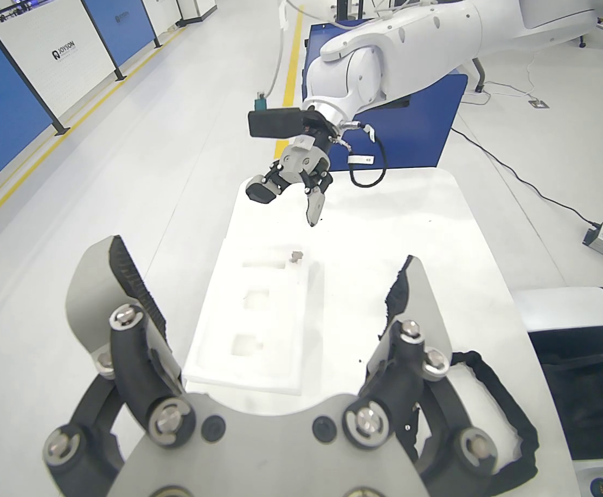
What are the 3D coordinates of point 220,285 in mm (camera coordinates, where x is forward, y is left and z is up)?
(528, 167, -78)

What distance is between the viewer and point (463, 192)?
156.8 centimetres

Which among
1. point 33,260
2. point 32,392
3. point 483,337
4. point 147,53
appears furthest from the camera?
point 147,53

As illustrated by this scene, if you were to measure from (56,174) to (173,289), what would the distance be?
1.91 metres

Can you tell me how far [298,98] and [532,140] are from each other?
5.928ft

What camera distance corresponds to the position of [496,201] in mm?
1505

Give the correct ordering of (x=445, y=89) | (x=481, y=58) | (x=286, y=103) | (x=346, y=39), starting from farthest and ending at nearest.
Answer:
(x=481, y=58), (x=286, y=103), (x=445, y=89), (x=346, y=39)

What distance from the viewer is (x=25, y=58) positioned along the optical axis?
2031 millimetres

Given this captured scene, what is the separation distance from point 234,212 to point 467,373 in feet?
1.99

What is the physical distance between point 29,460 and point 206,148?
6.695 ft

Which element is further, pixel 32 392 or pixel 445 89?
pixel 32 392

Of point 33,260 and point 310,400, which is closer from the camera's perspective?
point 310,400

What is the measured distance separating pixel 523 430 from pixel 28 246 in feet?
8.01

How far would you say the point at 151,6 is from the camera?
3.81 meters

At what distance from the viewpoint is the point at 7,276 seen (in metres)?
1.34

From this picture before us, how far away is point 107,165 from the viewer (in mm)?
1993

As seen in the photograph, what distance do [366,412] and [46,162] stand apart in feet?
11.07

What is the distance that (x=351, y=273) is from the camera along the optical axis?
0.57 meters

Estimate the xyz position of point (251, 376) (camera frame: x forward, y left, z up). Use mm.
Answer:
(424, 82, -214)

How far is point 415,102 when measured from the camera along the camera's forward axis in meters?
0.68

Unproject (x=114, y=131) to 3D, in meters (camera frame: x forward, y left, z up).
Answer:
(2.356, 1.875, 1.177)

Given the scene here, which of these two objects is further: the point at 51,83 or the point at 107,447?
the point at 51,83

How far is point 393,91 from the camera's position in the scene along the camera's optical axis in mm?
419
